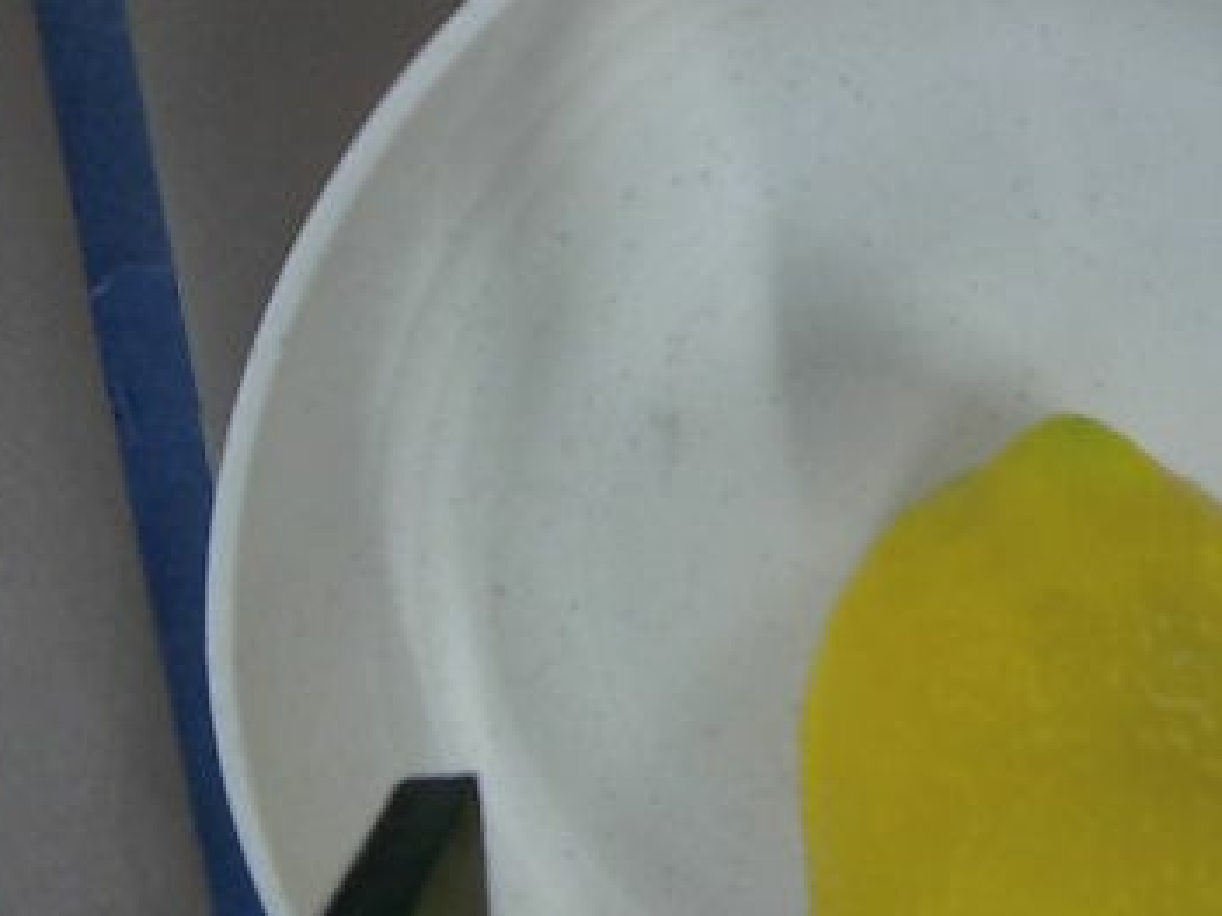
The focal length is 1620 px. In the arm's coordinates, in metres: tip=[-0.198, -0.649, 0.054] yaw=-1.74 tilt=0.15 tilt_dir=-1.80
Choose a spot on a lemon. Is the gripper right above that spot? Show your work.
Lemon: at (1091, 795)
Where the gripper would land: (965, 802)
Offset right in the picture ≈ 0.009 m
Offset up in the picture ≈ 0.005 m
Picture right, in the arm's axes = (cos(yaw), sin(yaw)) = (cos(-1.74), sin(-1.74)) = (-0.168, -0.986)
Picture up, in the arm's axes = (-sin(yaw), cos(yaw)) = (0.986, -0.168)
Move = offset right × picture right + offset up × picture up = 0.009 × (-0.168, -0.986) + 0.005 × (0.986, -0.168) = (0.003, -0.010) m
New position = tip + move = (-0.198, -0.649) + (0.003, -0.010) = (-0.195, -0.659) m
Length of the move = √(0.003² + (-0.010)²) = 0.010 m
Lined up (within 0.02 m)? 0.010 < 0.02, so yes
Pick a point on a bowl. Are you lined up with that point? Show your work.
Bowl: at (1199, 88)
Where the gripper would land: (965, 802)
Offset right in the picture ≈ 0.040 m
Offset up in the picture ≈ 0.068 m
Picture right, in the arm's axes = (cos(yaw), sin(yaw)) = (cos(-1.74), sin(-1.74)) = (-0.168, -0.986)
Picture up, in the arm's axes = (-sin(yaw), cos(yaw)) = (0.986, -0.168)
Move = offset right × picture right + offset up × picture up = 0.040 × (-0.168, -0.986) + 0.068 × (0.986, -0.168) = (0.060, -0.051) m
New position = tip + move = (-0.198, -0.649) + (0.060, -0.051) = (-0.138, -0.700) m
Length of the move = √(0.060² + (-0.051)²) = 0.079 m
Lined up (within 0.02 m)? 0.079 ≥ 0.02, so no
